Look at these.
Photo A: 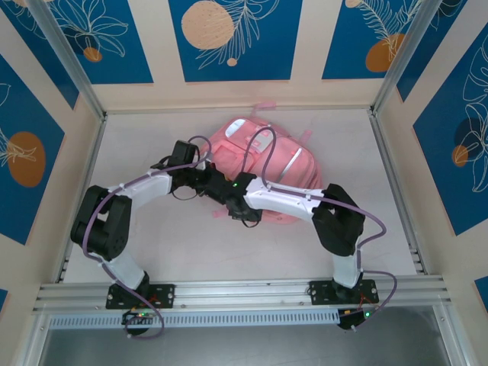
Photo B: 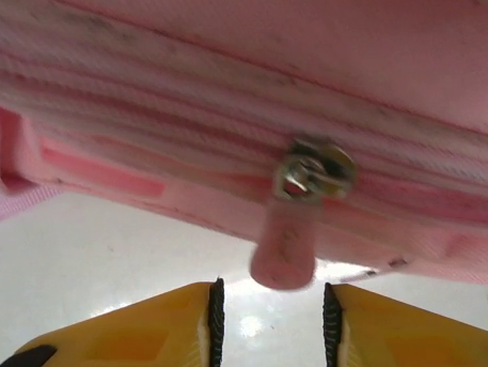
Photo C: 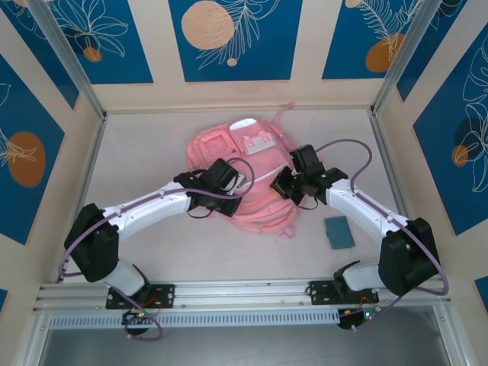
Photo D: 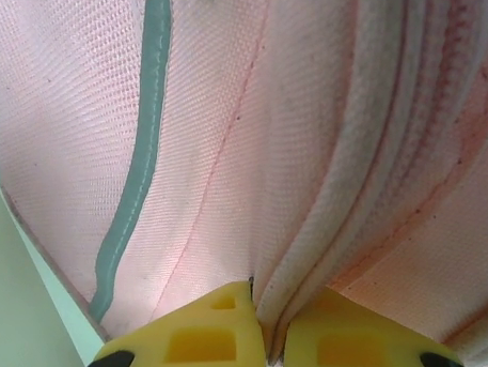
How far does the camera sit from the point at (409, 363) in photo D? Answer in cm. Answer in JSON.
{"value_cm": 6.1}
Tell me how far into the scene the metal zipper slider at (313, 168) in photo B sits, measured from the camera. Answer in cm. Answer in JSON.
{"value_cm": 10.9}
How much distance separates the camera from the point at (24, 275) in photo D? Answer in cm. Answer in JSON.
{"value_cm": 70.6}
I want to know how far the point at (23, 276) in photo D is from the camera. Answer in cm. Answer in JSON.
{"value_cm": 70.5}
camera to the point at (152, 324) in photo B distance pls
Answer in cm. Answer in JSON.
{"value_cm": 7.5}
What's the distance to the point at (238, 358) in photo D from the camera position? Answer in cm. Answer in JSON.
{"value_cm": 6.4}
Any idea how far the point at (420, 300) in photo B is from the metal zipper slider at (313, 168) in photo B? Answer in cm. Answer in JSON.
{"value_cm": 9.4}
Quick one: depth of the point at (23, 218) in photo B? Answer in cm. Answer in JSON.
{"value_cm": 15.8}
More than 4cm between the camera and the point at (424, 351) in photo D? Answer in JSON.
{"value": true}
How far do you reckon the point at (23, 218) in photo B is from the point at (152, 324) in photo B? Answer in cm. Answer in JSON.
{"value_cm": 10.5}
